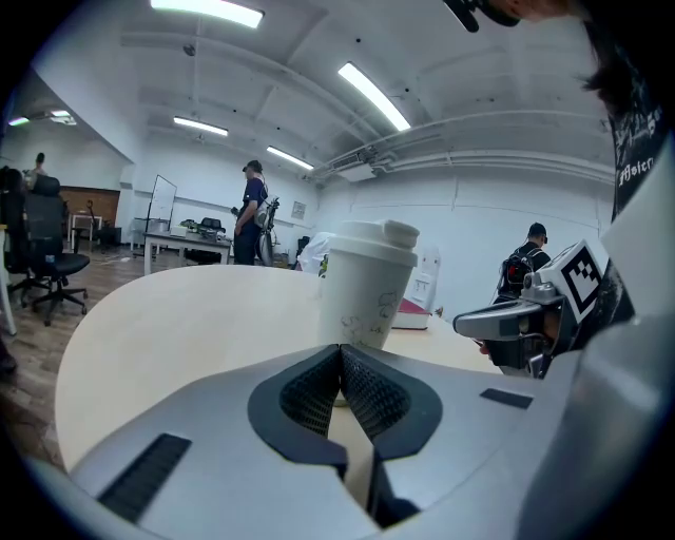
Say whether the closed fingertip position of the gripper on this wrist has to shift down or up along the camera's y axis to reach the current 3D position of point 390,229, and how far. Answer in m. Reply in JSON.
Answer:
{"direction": "up", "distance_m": 0.084}

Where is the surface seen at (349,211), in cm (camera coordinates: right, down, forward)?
(34.6, -161.3, 432.7)

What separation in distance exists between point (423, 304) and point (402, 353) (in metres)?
2.552

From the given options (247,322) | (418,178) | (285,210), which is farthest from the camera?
(285,210)

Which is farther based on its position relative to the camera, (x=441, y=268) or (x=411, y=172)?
(x=411, y=172)

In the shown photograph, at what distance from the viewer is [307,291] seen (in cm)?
58.4

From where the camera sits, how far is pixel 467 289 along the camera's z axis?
7.007 feet

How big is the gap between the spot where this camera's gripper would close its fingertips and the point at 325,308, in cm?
4.3

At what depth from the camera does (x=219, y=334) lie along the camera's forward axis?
0.219 m

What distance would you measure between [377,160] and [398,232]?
3804 mm

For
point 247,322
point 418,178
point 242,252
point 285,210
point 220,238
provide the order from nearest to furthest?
1. point 247,322
2. point 220,238
3. point 242,252
4. point 418,178
5. point 285,210

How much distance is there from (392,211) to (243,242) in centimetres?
300.0

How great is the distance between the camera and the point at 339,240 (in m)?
0.133

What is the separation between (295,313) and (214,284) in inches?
11.20

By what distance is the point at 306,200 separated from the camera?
5279 millimetres

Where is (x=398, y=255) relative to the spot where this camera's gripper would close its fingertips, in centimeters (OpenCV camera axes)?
(3.9, -6.3, 0.8)

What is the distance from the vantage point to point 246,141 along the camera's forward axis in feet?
10.982

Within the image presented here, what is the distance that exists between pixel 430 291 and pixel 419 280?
0.910 feet

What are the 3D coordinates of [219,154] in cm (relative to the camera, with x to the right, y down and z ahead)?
(-321.7, -314.0, 322.7)

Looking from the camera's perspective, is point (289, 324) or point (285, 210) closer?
point (289, 324)

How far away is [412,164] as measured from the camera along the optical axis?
2550 millimetres

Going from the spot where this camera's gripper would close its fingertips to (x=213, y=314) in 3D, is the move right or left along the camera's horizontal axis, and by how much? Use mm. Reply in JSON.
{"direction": "left", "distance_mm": 257}

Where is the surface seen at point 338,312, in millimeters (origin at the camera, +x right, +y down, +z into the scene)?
(1, 38, 134)

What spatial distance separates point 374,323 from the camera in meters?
0.128

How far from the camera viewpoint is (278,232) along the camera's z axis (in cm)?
496.6

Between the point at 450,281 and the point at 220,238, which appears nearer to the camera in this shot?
the point at 220,238

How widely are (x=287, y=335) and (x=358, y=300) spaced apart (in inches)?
8.38
